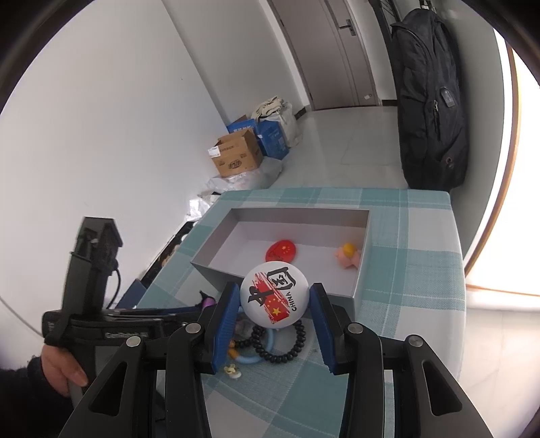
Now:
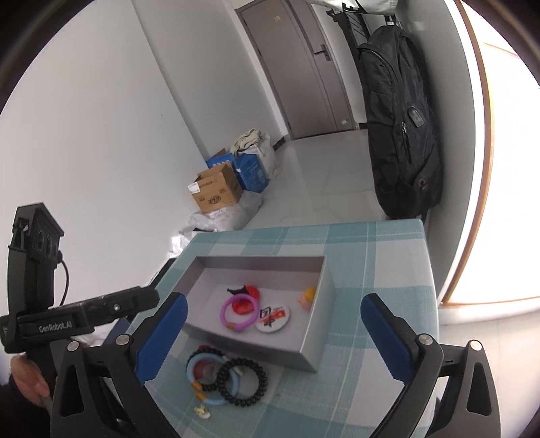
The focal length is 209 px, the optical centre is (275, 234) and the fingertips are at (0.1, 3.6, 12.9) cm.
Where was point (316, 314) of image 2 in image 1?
[363, 265]
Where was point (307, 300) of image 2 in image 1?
[346, 254]
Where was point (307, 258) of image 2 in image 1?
[350, 211]
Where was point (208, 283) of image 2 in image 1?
[241, 238]
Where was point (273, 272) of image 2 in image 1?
[311, 226]
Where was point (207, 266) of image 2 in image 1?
[240, 219]
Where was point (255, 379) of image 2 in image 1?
[293, 333]
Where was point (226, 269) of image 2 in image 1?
[261, 223]
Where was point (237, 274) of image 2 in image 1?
[272, 228]
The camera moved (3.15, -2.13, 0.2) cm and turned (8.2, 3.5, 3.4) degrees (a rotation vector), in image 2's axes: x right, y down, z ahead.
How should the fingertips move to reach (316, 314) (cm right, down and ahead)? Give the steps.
In image 1: (363, 265)
Lens distortion: too large to triangulate
Depth: about 15.4 cm
Right of the camera: about 3.2 cm
Down from the camera: about 6.4 cm
Offset = (right, down, depth) - fingertips = (3.2, 6.4, 15.4) - (0.1, 3.6, 12.9) = (3.1, 2.8, 2.5) cm
Would closing now pinch that exact spot? no
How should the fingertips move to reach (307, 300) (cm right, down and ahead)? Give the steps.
In image 1: (346, 254)
Lens distortion: too large to triangulate
Depth: about 20.2 cm
Right of the camera: about 3.3 cm
Down from the camera: about 6.7 cm
Offset = (right, down, depth) - fingertips = (3.3, 6.7, 20.2) - (0.1, 3.6, 12.9) = (3.2, 3.1, 7.3) cm
Would closing now pinch that exact spot? no
